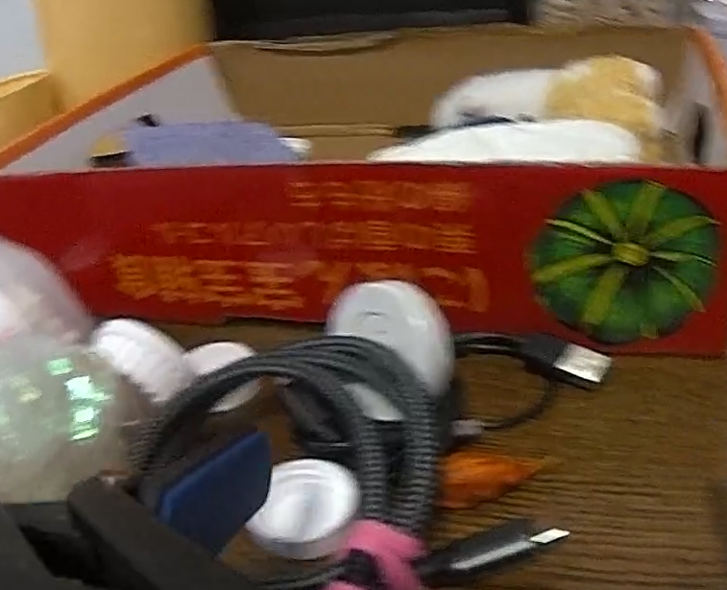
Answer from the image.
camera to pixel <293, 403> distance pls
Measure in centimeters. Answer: It's roughly 20.0cm from the lens.
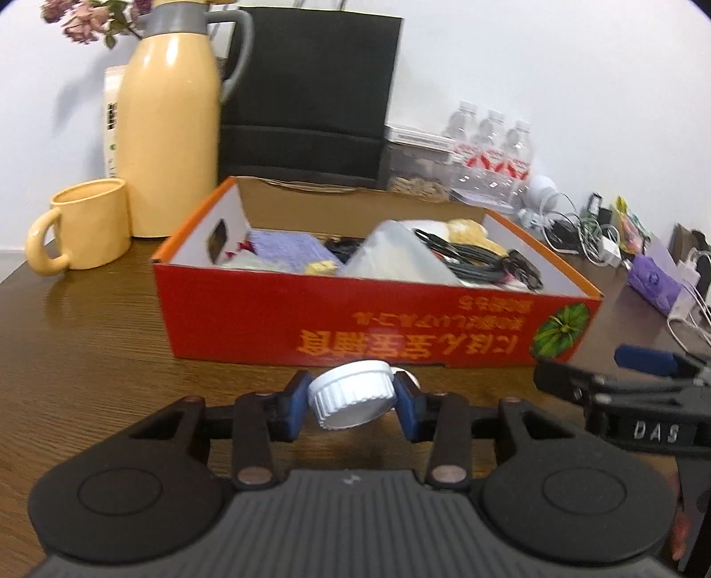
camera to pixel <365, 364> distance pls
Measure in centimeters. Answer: It's roughly 13.3cm from the lens.
